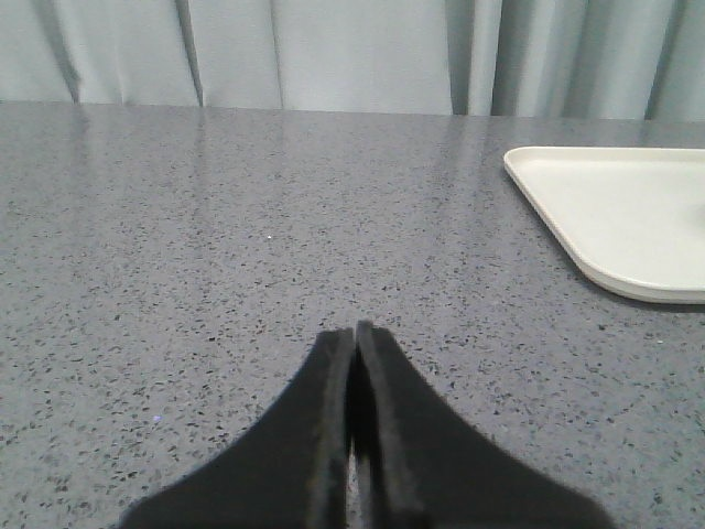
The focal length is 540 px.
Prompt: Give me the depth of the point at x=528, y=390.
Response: 21.1cm

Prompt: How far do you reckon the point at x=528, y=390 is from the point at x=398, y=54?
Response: 43.9cm

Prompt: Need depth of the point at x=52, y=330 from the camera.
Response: 23.7cm

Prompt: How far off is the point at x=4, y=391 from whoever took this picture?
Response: 20.4cm

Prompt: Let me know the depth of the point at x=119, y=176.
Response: 40.4cm

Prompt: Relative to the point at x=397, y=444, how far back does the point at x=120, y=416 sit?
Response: 12.1cm

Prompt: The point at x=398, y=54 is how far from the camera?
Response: 56.9cm

